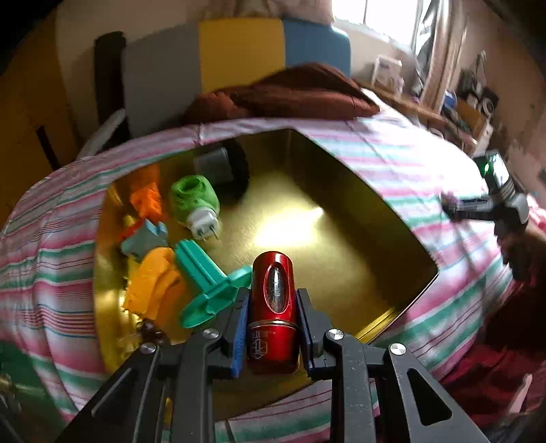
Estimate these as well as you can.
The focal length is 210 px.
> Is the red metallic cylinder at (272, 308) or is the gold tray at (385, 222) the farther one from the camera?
The gold tray
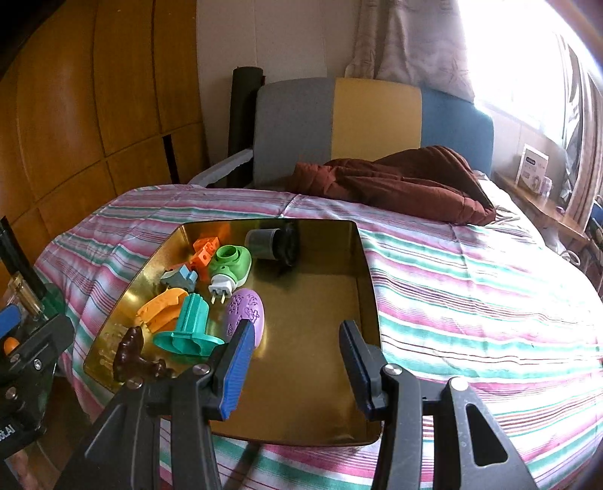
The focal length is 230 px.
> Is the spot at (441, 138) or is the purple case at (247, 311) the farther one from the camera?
The spot at (441, 138)
